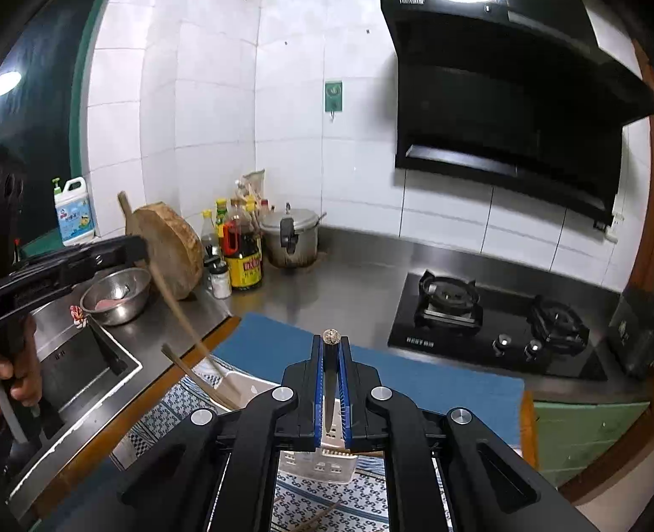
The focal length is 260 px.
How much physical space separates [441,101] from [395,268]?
64.1 centimetres

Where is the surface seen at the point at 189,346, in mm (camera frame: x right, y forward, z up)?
(-347, 567, -198)

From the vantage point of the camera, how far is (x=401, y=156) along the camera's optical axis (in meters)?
0.79

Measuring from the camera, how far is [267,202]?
1069 mm

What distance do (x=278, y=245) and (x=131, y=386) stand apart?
0.66 m

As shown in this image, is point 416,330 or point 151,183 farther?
point 151,183

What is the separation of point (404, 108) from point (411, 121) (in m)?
0.05

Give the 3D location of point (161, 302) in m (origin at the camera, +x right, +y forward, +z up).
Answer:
(-0.547, 0.728, -0.115)

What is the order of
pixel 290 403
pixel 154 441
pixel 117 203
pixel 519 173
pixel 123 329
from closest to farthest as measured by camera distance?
pixel 290 403 → pixel 154 441 → pixel 123 329 → pixel 519 173 → pixel 117 203

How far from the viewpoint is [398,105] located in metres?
0.71

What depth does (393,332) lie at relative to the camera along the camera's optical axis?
0.65m

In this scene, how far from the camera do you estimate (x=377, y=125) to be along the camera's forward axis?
0.83 m

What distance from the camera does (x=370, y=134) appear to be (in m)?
0.86

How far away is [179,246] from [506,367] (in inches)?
36.03

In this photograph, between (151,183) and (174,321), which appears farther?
(151,183)

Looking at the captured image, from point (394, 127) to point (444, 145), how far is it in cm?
19.5

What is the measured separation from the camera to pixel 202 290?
807mm

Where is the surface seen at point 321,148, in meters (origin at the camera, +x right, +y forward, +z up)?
(-0.020, 0.951, 0.462)

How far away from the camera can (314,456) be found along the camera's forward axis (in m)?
0.25

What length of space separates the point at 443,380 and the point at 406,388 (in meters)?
0.08

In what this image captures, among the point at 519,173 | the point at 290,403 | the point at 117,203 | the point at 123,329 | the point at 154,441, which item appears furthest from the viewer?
the point at 117,203

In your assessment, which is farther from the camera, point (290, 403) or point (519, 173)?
point (519, 173)

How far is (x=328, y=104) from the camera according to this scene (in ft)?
2.83
